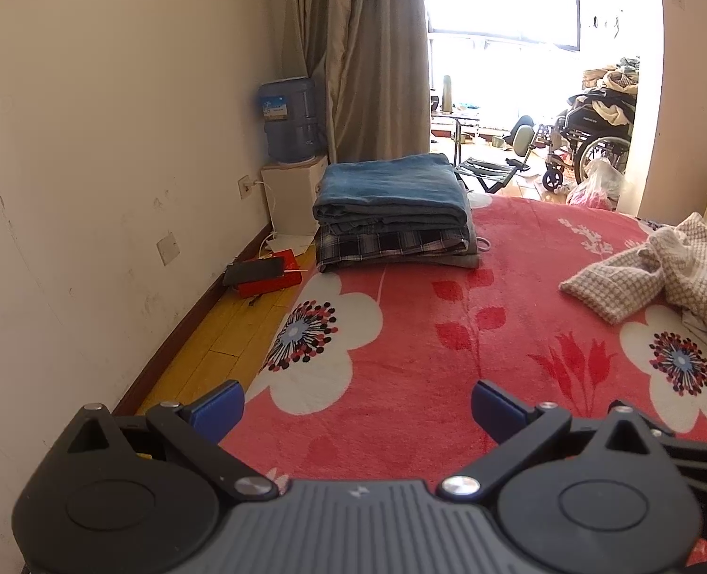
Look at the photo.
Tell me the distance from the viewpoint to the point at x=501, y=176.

144 centimeters

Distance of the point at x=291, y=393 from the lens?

39 centimeters

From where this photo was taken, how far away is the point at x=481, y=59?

221 centimeters

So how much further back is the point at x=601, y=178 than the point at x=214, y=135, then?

37 centimeters

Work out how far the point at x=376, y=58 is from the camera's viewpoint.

127 centimeters

